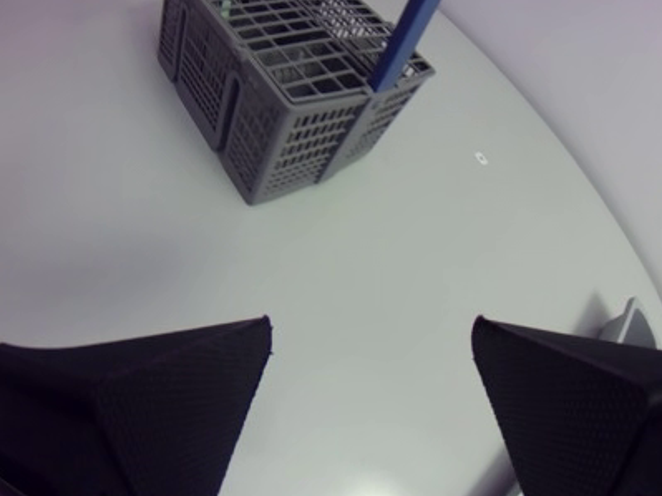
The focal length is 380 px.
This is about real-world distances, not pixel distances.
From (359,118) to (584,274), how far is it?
1.297 feet

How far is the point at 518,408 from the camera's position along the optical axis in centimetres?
7.4

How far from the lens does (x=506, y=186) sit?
0.442m

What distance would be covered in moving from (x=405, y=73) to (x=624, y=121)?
50.2cm

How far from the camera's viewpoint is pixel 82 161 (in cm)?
25.9

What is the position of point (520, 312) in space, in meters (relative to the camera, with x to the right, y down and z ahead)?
(0.196, 0.070, 0.355)

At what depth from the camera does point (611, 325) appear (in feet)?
1.209

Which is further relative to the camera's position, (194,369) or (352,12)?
(352,12)

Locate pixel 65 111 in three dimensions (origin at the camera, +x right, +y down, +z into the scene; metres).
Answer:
(-0.250, -0.119, 0.268)

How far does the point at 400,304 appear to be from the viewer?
310mm

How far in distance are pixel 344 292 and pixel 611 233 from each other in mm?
517

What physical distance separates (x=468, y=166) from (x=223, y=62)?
0.313 meters

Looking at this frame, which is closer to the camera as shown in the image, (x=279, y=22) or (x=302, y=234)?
(x=279, y=22)

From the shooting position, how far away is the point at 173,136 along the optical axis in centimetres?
30.1

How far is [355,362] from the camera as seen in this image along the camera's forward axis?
275 millimetres

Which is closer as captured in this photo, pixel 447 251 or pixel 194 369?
pixel 194 369

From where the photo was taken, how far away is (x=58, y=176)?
24.6cm
